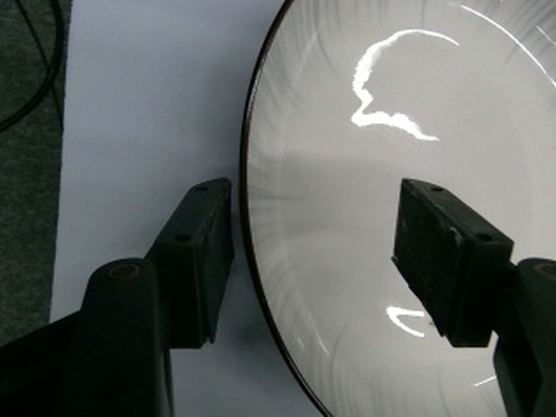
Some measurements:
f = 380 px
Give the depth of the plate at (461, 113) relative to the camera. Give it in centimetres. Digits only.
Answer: 14.9
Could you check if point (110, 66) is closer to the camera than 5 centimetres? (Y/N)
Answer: N
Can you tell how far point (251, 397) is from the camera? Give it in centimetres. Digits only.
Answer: 11.9
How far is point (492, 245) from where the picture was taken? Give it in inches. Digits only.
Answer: 2.8
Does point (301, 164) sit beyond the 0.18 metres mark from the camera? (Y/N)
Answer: N
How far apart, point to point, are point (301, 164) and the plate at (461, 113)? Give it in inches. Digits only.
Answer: 2.9
